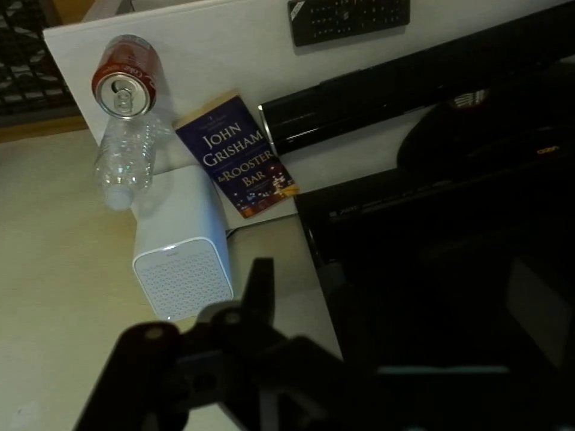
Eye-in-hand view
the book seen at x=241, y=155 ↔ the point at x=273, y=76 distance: 12 cm
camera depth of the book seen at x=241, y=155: 66 cm
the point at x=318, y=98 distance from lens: 61 cm
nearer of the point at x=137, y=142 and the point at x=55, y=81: The point at x=137, y=142
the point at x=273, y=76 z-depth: 62 cm
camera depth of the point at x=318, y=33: 57 cm
